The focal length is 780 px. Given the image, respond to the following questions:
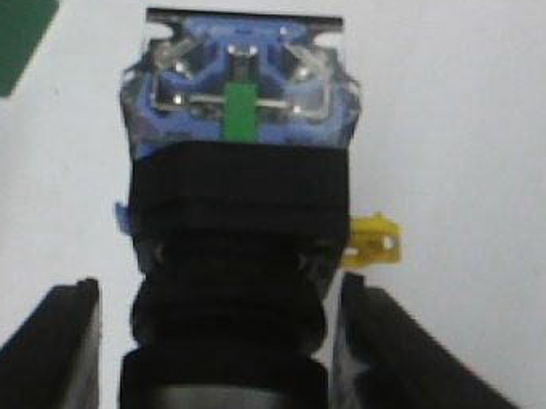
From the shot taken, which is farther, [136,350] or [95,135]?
[95,135]

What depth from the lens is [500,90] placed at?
0.290 metres

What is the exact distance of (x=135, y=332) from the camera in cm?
11.6

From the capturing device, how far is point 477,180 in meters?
0.281

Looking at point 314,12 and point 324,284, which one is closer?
point 324,284

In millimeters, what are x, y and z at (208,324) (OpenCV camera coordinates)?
(-9, 17, 110)

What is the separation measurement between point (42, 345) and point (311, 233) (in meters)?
0.041

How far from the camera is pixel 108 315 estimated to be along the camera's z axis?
28.8 cm

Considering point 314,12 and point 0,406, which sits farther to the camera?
point 314,12

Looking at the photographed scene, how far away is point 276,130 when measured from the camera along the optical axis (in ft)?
0.403

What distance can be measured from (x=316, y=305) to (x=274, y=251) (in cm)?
1.0

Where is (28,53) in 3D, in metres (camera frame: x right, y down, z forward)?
(-0.102, -0.063, 0.320)

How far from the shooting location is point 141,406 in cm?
10.5

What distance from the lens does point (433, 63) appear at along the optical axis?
0.298 m

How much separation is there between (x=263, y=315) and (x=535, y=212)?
0.614 feet

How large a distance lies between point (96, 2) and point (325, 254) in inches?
9.76

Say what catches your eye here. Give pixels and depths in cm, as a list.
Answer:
- button (242, 212): 11.4 cm

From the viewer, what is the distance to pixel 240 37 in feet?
0.418
